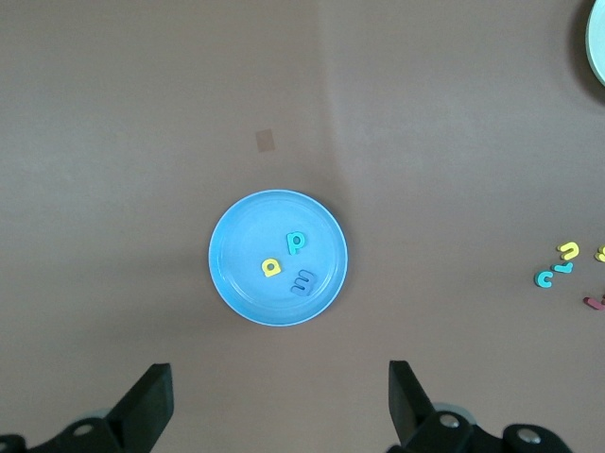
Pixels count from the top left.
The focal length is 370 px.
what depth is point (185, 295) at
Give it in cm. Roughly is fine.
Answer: 55
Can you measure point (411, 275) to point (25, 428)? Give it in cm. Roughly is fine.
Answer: 66
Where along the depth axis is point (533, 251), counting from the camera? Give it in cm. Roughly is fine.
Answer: 54
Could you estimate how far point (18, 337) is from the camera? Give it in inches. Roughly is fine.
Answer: 22
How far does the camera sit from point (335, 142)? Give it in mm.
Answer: 524
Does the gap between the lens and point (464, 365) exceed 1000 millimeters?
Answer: no
